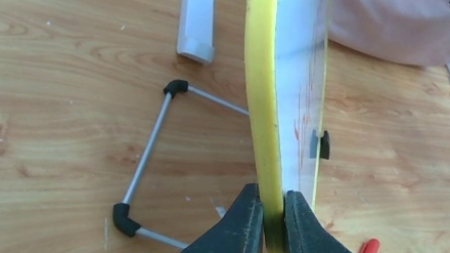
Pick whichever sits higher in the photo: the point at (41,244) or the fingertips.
the fingertips
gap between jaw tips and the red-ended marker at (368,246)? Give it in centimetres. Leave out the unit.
30.4
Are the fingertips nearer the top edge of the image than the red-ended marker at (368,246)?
yes
